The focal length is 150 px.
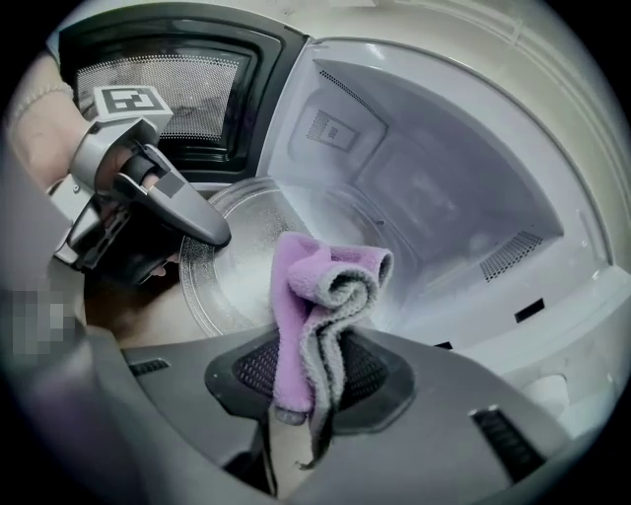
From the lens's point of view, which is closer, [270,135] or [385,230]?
[270,135]

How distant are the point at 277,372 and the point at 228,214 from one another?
0.155 metres

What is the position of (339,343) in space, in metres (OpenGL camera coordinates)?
(0.017, -0.066, -0.096)

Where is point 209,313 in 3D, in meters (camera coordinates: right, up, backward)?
(-0.084, -0.049, -0.099)

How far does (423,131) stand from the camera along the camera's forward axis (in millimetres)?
191

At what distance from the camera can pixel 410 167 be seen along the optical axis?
28.0cm

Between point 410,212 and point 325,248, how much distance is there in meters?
0.304

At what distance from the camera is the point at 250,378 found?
0.210ft

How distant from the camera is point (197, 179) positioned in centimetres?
18.1

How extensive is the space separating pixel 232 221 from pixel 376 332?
0.542ft

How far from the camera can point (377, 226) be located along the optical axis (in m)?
0.299

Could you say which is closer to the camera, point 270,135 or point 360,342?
point 360,342

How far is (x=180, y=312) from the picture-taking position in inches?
4.52

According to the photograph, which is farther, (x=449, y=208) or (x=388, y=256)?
(x=449, y=208)

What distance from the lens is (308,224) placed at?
19.5 cm

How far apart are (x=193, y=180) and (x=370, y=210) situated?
356 millimetres

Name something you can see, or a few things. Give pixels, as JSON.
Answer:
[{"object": "bunched purple-and-grey cloth", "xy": [317, 297]}, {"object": "round clear glass turntable plate", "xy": [238, 259]}]

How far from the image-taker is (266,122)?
163 mm
